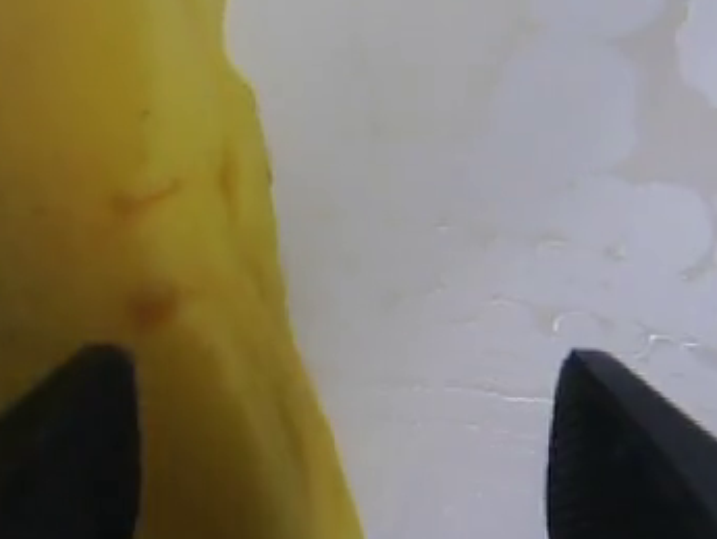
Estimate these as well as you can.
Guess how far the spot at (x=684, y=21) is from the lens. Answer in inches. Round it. 7in
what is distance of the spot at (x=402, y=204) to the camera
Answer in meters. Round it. 0.19m
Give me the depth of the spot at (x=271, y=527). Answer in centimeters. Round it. 13cm
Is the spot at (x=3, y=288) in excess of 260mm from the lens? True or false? false
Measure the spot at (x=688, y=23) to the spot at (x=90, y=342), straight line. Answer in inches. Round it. 5in
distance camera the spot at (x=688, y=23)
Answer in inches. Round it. 7in
